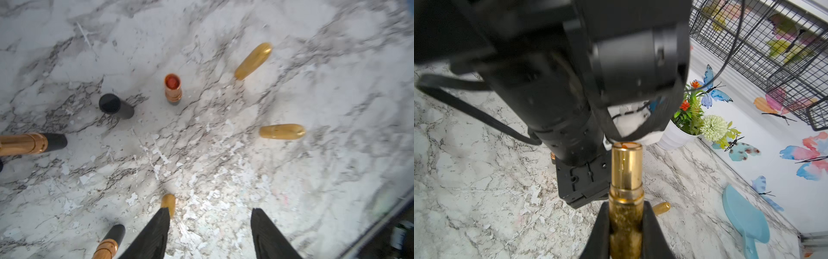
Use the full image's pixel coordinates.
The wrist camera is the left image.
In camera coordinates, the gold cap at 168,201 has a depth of 18.6 centimeters.
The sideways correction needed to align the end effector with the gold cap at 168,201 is 5.2 centimeters to the left.
